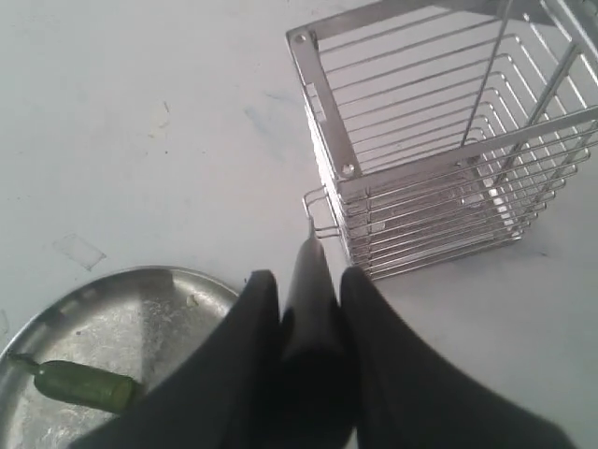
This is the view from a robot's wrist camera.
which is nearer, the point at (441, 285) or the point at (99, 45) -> The point at (441, 285)
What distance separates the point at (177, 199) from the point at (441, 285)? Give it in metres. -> About 0.268 m
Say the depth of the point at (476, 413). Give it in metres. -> About 0.064 m
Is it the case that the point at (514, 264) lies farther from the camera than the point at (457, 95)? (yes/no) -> No
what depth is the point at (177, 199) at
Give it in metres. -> About 0.469 m
